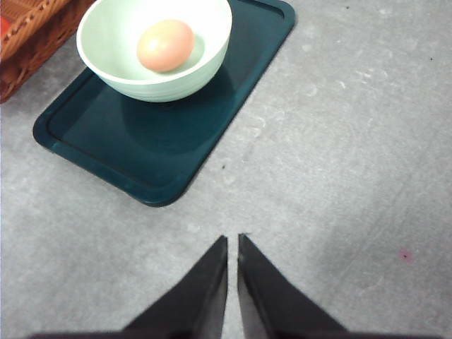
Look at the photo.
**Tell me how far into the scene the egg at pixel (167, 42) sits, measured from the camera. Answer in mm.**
It's about 290 mm away.

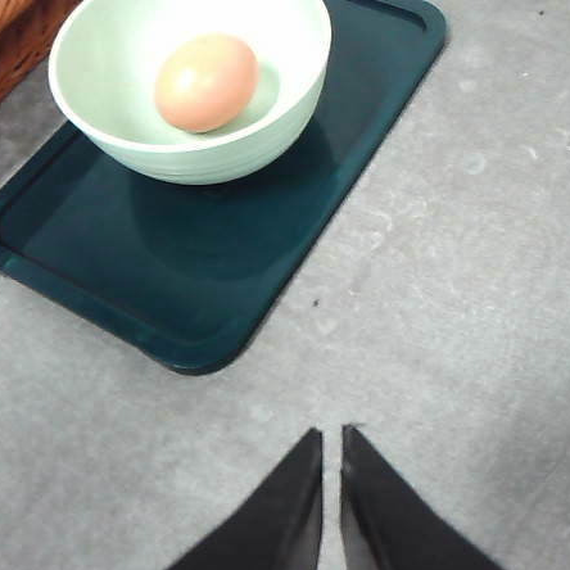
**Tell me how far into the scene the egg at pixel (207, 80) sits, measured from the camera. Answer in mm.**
It's about 289 mm away.

